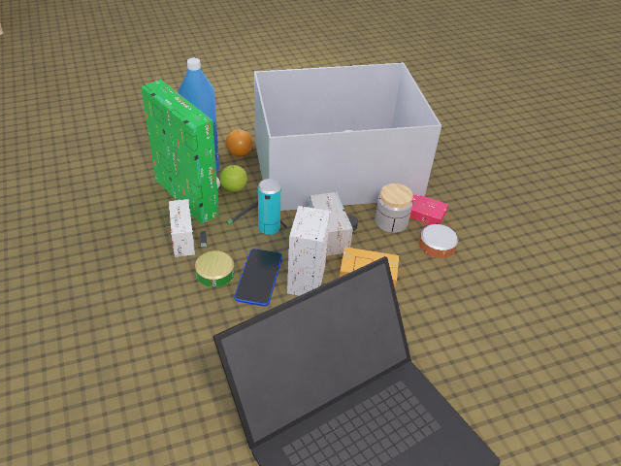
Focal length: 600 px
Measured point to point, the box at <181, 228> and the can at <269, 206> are 0.203 m apart.
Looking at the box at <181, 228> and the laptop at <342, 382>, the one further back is the box.
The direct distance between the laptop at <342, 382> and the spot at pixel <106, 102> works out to 1.197 m.
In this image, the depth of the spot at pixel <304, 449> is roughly 1.025 m.
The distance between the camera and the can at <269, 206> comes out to 1.354 m.
